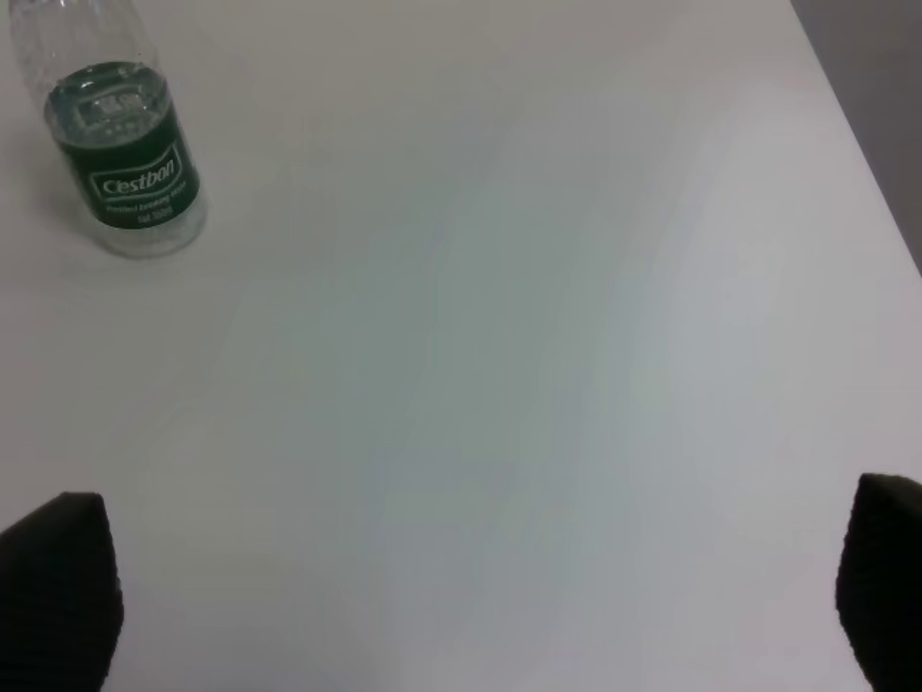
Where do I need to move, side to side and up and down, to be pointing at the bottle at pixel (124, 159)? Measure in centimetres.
14.1 centimeters left, 0.9 centimeters up.
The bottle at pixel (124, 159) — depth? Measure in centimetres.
Around 36.0 centimeters.
